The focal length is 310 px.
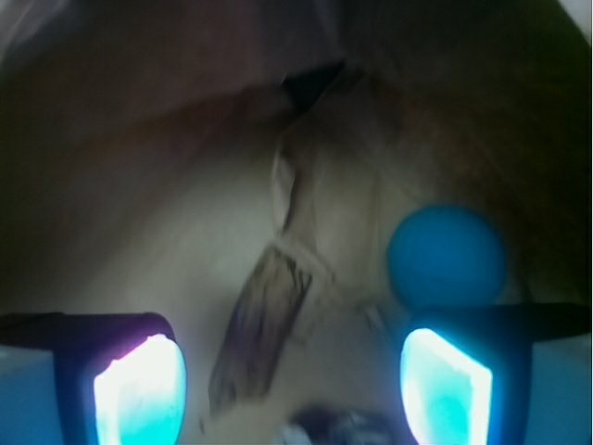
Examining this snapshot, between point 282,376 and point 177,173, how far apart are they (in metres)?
0.094

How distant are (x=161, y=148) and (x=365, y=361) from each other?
0.391 ft

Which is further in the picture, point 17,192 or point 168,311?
point 168,311

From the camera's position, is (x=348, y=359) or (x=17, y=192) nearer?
(x=17, y=192)

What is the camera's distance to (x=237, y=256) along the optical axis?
12.9 cm

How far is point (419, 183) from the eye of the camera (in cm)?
12.8

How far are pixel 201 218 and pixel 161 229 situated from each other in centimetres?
1.7

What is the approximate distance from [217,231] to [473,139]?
10.5 cm

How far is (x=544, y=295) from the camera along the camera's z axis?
0.371 feet

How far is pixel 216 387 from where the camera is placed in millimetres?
112

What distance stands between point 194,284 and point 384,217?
85 millimetres

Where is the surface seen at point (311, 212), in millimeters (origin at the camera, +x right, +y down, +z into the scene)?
(12, -6, 127)

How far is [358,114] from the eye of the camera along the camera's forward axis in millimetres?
124

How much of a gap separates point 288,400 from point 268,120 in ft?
0.386

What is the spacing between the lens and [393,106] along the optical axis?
11.8 cm

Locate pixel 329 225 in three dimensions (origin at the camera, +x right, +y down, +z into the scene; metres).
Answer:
(0.020, -0.001, 0.128)

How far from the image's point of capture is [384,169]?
0.130 metres

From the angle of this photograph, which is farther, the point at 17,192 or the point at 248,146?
the point at 248,146

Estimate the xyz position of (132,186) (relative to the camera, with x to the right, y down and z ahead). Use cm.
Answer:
(-6.0, -1.6, 12.1)

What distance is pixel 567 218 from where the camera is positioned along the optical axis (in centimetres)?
9.3

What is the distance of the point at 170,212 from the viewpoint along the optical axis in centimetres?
12.8
